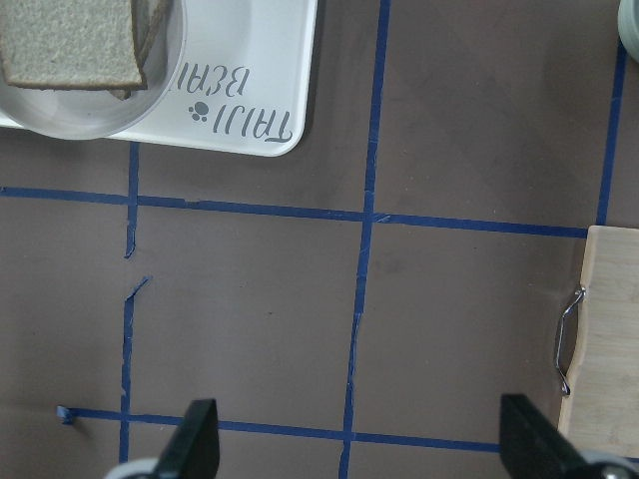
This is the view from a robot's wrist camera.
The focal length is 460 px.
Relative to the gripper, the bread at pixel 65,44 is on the left.
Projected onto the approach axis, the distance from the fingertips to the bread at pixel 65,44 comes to 22.3 cm.
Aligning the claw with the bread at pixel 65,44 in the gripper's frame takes 21.3 cm to the left and 18.7 cm up.
